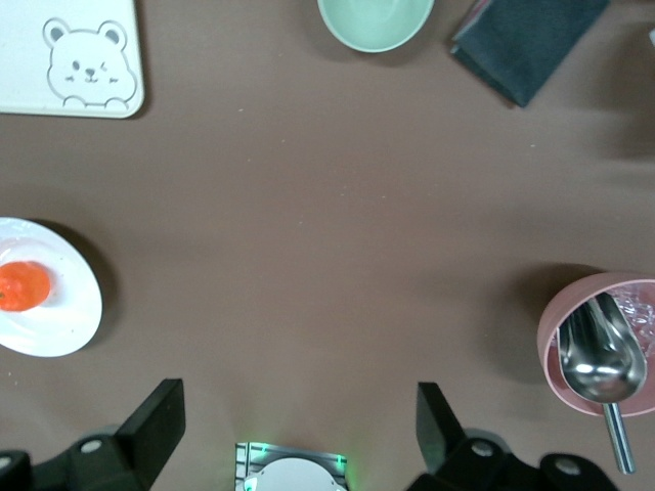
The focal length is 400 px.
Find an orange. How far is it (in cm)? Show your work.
Position in the image: (24, 280)
Edges: (25, 262), (25, 309)
Apparent size = 309 − 262 = 47 px
Physical size ≈ 6.8 cm
Depth = focal length × physical size / apparent size = 400 × 6.8 / 47 = 57.9 cm
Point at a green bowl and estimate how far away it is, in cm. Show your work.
Position in the image: (372, 26)
Edges: (326, 26), (422, 26)
Apparent size = 422 − 326 = 96 px
Physical size ≈ 10.2 cm
Depth = focal length × physical size / apparent size = 400 × 10.2 / 96 = 42.5 cm
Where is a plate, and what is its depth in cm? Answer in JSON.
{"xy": [55, 327], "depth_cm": 62.0}
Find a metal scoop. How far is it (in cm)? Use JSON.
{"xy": [601, 355], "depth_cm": 50.3}
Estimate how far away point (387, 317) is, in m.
0.59
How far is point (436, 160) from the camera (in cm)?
50.9
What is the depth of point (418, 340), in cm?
60.1
